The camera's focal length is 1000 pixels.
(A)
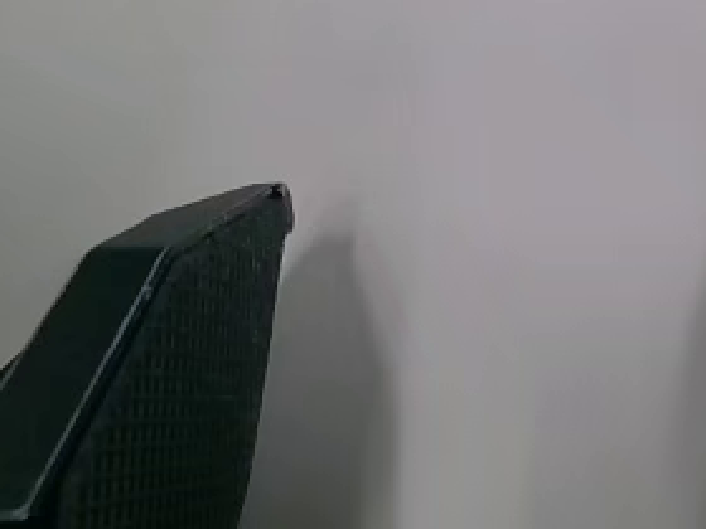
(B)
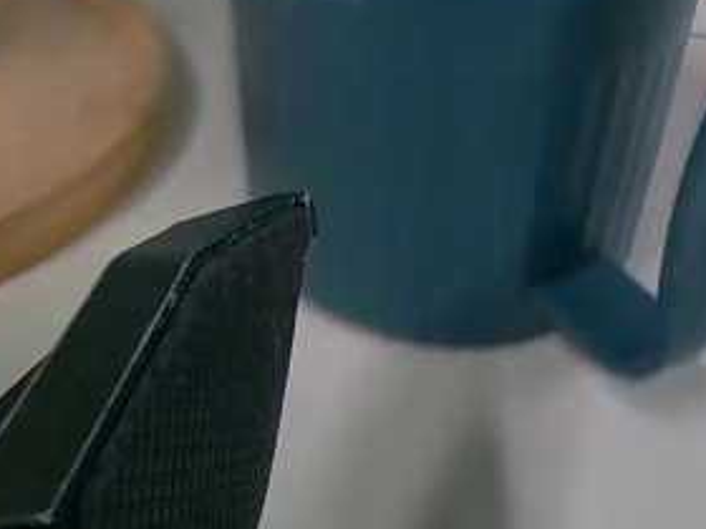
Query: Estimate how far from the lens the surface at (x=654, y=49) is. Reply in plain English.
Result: The depth of the surface at (x=654, y=49) is 14.3 cm.
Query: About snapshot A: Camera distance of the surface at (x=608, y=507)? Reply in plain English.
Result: The z-distance from the camera to the surface at (x=608, y=507) is 9.4 cm.
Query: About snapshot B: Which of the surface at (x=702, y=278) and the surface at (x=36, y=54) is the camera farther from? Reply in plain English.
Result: From the camera's viewpoint, the farther of the surface at (x=702, y=278) and the surface at (x=36, y=54) is the surface at (x=36, y=54).
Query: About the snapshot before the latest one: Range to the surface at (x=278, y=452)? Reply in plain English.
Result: Measured from the camera, the surface at (x=278, y=452) is 10.0 cm away.
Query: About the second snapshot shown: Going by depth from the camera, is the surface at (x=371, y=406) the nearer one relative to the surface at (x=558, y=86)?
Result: no
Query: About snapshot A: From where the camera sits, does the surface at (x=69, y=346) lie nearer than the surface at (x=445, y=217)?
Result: yes
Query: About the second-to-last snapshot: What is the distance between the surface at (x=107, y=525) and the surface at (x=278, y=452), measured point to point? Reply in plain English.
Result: In the real scene, the surface at (x=107, y=525) and the surface at (x=278, y=452) are separated by 3.4 cm, point to point.
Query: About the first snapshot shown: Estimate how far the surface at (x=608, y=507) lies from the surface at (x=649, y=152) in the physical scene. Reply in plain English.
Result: The 3D distance between the surface at (x=649, y=152) and the surface at (x=608, y=507) comes to 4.7 cm.
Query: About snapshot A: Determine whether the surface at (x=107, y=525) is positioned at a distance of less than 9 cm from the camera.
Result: yes
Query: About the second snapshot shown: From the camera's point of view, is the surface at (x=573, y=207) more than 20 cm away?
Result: no
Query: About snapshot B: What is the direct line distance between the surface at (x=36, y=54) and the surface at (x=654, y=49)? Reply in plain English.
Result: In the real scene, the surface at (x=36, y=54) and the surface at (x=654, y=49) are separated by 13.3 cm, point to point.
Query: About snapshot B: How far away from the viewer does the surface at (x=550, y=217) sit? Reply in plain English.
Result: The surface at (x=550, y=217) lies at roughly 15.4 cm from the camera.
